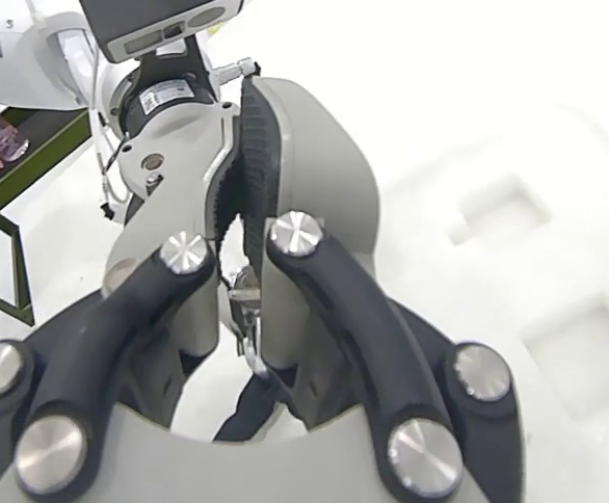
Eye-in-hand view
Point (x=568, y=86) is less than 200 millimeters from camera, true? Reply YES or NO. NO
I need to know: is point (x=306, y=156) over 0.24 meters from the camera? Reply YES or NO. NO
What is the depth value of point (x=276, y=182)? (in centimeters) 9.8 centimeters
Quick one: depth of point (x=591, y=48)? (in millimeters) 373 millimeters
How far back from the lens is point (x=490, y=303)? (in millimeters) 312 millimeters
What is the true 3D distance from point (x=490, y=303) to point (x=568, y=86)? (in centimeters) 16.1 centimeters
